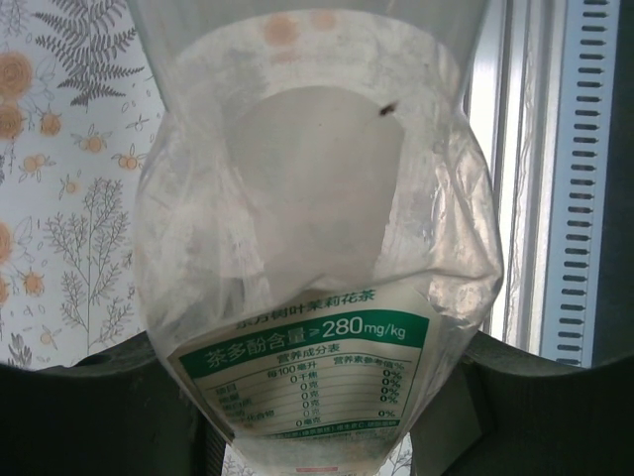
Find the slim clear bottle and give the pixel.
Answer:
(317,228)

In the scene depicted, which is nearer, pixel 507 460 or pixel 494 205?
pixel 507 460

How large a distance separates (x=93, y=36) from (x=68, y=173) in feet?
0.39

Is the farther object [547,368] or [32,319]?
[32,319]

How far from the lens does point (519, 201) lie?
0.31 metres

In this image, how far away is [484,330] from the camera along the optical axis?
312 mm

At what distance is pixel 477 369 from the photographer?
6.7 centimetres

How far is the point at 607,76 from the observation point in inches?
12.05

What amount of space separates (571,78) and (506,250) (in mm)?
146

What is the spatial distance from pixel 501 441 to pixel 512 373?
0.01 m

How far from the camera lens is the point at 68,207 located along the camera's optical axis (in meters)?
0.33

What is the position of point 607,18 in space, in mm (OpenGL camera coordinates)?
(234, 175, -306)

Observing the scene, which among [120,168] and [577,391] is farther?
[120,168]

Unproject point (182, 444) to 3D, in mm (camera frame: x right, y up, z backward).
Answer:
(-28, -44, -83)

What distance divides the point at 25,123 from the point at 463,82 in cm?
37.4

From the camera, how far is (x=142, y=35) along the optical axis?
32.2cm

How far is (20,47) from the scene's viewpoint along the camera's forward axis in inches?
13.19

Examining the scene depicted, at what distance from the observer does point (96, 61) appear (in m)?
0.33
